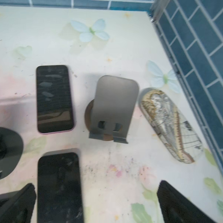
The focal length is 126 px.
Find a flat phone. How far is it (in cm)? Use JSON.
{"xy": [60, 185], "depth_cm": 21.2}
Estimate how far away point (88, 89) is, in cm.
29.4
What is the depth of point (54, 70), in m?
0.285
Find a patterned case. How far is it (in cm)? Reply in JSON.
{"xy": [170, 125], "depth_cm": 25.7}
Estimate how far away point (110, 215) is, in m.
0.215
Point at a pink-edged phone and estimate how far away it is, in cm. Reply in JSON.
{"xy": [54, 98], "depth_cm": 26.4}
